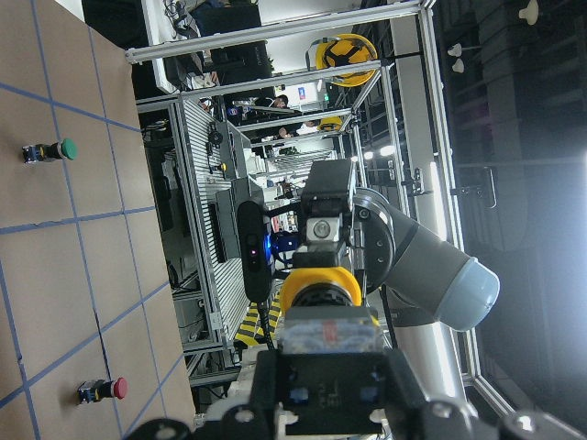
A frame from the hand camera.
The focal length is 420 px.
Input: From the camera, how far is the spot at x=142, y=258?
(a) 214.8 cm
(b) 118.0 cm
(c) 64.8 cm
Output: (b) 118.0 cm
Input: What distance separates the spot at x=18, y=29 from the camera?
(a) 38.2 cm
(b) 19.0 cm
(c) 76.6 cm
(d) 153.6 cm
Output: (c) 76.6 cm
Input: The spot at x=114, y=51 is it farther from camera than the spot at x=225, y=408?
(a) No
(b) Yes
Output: (b) Yes
Input: Let me check the distance from the spot at x=142, y=258 to the spot at x=114, y=51.
(a) 58.8 cm
(b) 268.5 cm
(c) 573.8 cm
(d) 125.6 cm
Output: (a) 58.8 cm
Input: Determine the distance from the spot at x=18, y=29 to the spot at x=225, y=408.
(a) 160.3 cm
(b) 90.4 cm
Output: (b) 90.4 cm
Input: Please report the distance between the lens and the spot at x=133, y=225.
(a) 219.1 cm
(b) 114.8 cm
Output: (b) 114.8 cm
